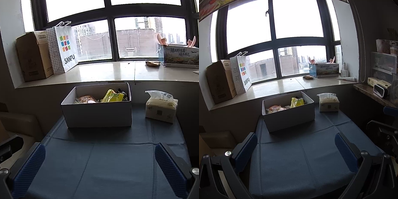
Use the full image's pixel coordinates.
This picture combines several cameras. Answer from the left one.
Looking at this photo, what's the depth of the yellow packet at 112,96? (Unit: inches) 23.1 inches
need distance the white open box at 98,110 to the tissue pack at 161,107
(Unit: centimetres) 26.5 centimetres
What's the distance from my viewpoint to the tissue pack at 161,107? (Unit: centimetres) 50.6 centimetres
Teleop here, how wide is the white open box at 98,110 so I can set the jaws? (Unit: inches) 11.3 inches
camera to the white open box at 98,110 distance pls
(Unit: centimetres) 52.9 centimetres
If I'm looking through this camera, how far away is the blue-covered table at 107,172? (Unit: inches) 14.4 inches
